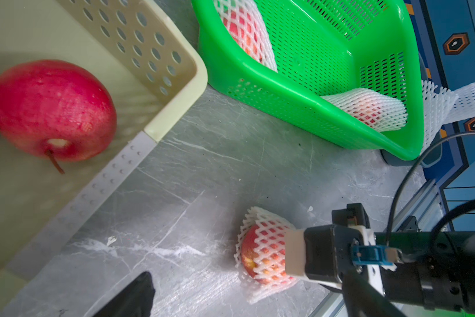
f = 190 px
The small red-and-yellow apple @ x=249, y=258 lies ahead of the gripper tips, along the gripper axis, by 7.0 centimeters.
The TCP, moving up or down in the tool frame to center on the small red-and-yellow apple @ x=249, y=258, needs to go 6.8 centimeters down.
